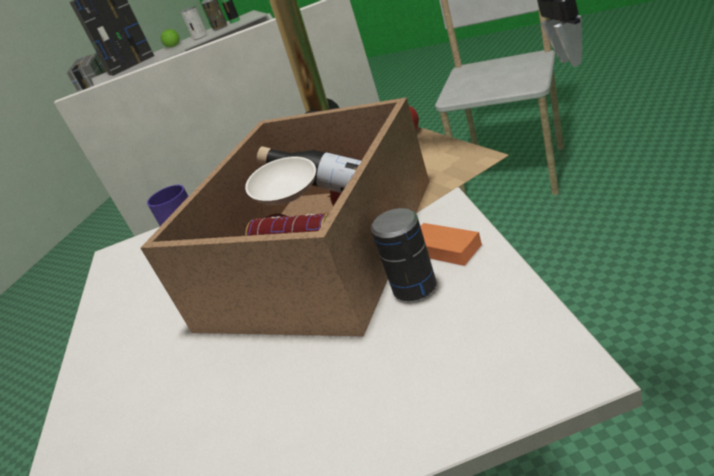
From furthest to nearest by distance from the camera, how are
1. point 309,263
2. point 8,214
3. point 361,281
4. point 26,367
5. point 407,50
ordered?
point 407,50 > point 8,214 > point 26,367 > point 361,281 > point 309,263

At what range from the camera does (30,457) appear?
2.116 metres

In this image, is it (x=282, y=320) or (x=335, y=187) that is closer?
(x=282, y=320)

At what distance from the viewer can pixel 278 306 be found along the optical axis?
2.782 ft

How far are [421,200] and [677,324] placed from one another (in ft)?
3.618

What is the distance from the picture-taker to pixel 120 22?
2.397 meters

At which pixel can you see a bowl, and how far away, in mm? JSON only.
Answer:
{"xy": [281, 181], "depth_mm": 1011}

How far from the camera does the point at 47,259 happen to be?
3.440 meters

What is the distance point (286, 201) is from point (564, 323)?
1.454 feet

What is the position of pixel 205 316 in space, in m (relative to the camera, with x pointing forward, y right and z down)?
(0.917, -0.230, 0.119)

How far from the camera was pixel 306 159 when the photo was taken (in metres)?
0.995

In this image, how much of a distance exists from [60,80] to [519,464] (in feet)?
11.276

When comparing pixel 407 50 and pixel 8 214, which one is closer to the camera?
pixel 8 214

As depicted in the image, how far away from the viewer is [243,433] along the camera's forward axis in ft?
2.458

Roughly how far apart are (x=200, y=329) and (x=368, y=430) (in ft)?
1.200

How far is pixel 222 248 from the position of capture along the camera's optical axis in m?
0.811

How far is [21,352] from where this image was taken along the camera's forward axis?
8.869 ft

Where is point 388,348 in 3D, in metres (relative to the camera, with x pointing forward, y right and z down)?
(0.795, 0.042, 0.145)
